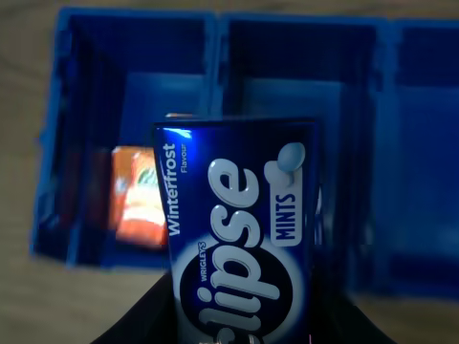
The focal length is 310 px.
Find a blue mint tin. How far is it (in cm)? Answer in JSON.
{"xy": [237, 165], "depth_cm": 6.4}
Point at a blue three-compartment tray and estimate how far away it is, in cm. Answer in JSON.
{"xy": [428, 94], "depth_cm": 26.4}
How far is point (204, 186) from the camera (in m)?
0.065
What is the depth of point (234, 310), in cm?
6.7
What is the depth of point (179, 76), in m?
0.271
